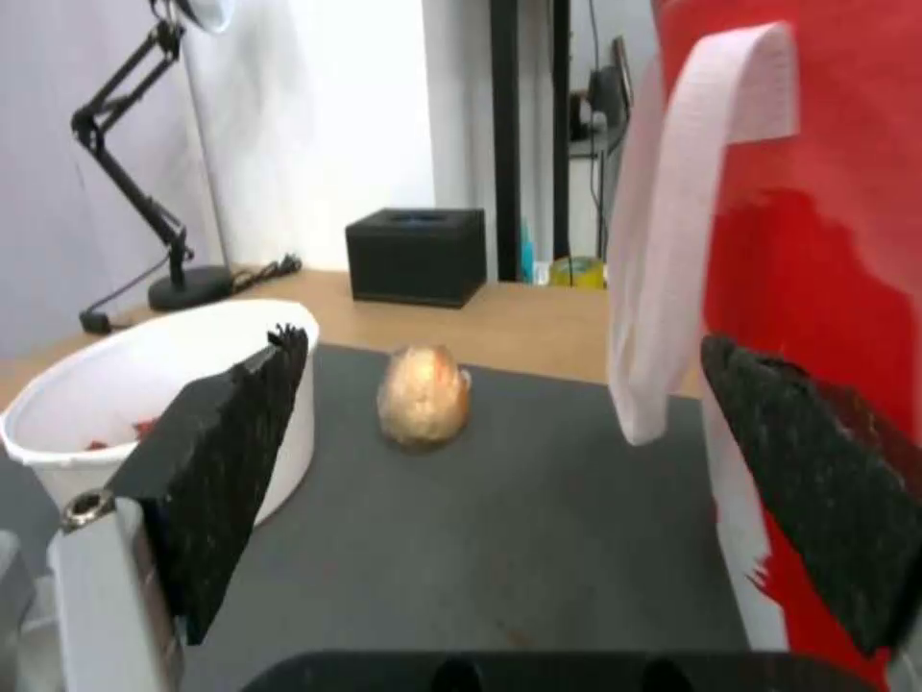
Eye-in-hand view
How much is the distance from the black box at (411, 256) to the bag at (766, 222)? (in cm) about 61.4 cm
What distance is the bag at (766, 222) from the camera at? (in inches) about 5.4 in
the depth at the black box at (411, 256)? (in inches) about 28.4 in
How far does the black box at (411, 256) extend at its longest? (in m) about 0.224 m
